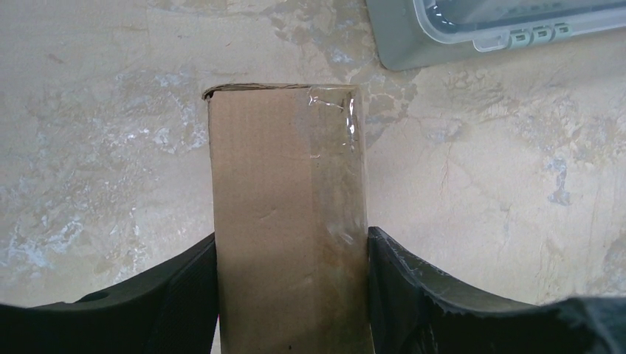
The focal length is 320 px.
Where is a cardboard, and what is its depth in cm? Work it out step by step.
Pixel: (288, 158)
Opposite edges: (214, 222), (366, 216)
Size in the image = √((366 - 214)² + (222 - 216)²) = 152 px
Physical size ≈ 5.9 cm
Depth = focal length · physical size / size in the image = 320 · 5.9 / 152 = 12.4 cm
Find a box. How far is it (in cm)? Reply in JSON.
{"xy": [431, 32], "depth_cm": 21.9}
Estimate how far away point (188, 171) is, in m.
0.29
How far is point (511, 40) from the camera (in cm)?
22.8
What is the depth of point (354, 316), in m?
0.12
